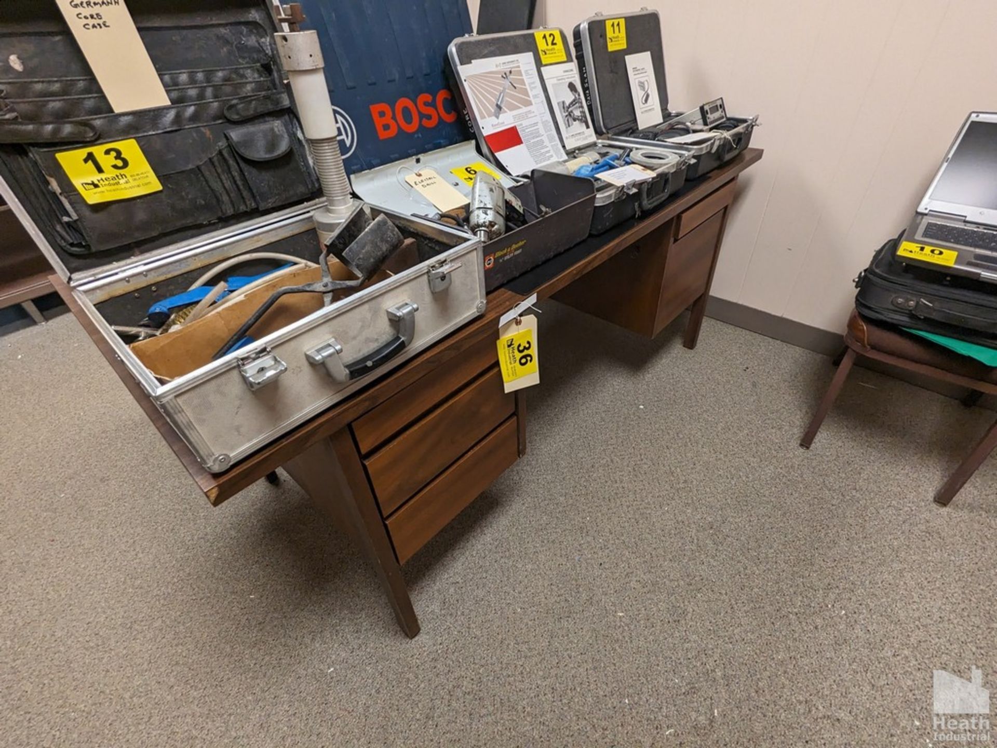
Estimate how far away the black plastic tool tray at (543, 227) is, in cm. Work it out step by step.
Opposite edges: (482, 249), (595, 186)
Physical span ≈ 24.0 cm
Apparent span = √((595 - 482)² + (249 - 186)²) = 129 px
Focal length ≈ 480 px
Depth = focal length · physical span / apparent span = 480 · 24.0 / 129 = 89.3 cm
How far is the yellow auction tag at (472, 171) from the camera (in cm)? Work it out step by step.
Opposite edges: (450, 170), (502, 176)
Physical span ≈ 12.0 cm
Apparent span = √((502 - 450)² + (176 - 170)²) = 52 px
Depth = focal length · physical span / apparent span = 480 · 12.0 / 52 = 110.8 cm
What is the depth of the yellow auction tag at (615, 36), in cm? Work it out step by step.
Opposite edges: (614, 18), (617, 51)
Physical span ≈ 9.5 cm
Apparent span = √((617 - 614)² + (51 - 18)²) = 33 px
Depth = focal length · physical span / apparent span = 480 · 9.5 / 33 = 138.2 cm
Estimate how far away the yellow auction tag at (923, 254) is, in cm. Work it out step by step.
Opposite edges: (898, 247), (956, 260)
Physical span ≈ 13.5 cm
Apparent span = √((956 - 898)² + (260 - 247)²) = 59 px
Depth = focal length · physical span / apparent span = 480 · 13.5 / 59 = 109.8 cm
